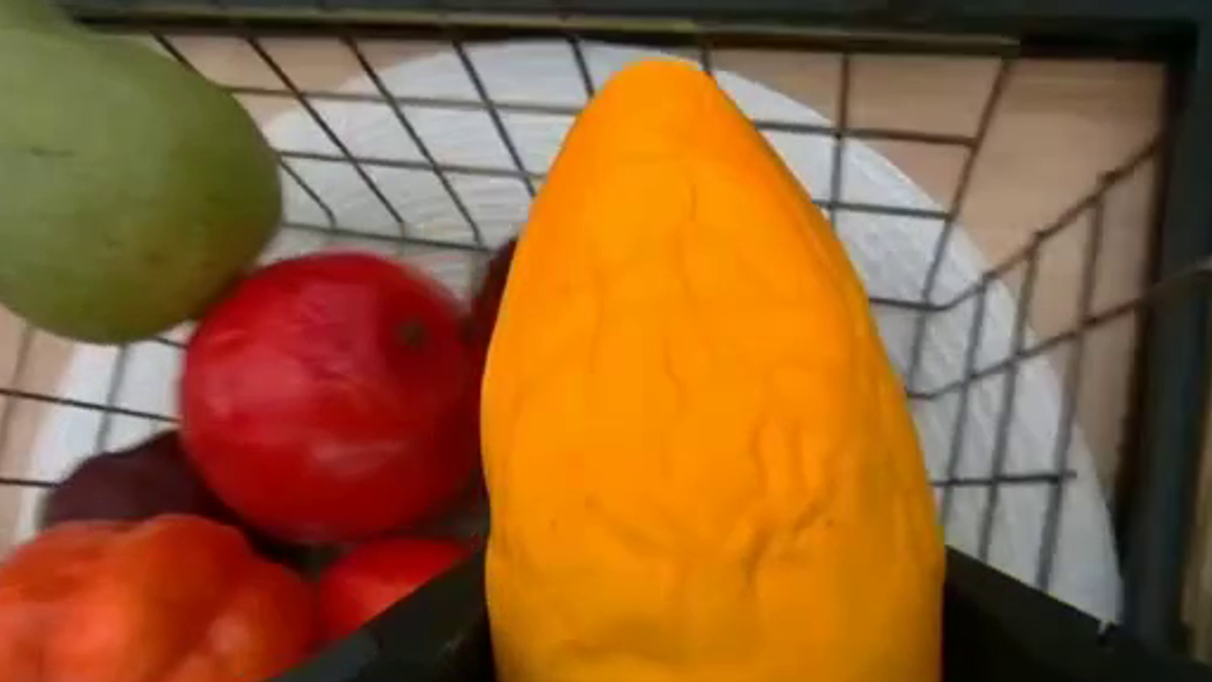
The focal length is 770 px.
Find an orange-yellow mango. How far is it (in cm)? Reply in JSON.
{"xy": [694, 470], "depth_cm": 7.0}
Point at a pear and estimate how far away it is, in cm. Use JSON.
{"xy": [65, 159], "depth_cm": 15.3}
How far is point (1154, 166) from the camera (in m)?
0.207
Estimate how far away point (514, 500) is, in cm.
7.6
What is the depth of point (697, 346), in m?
0.073
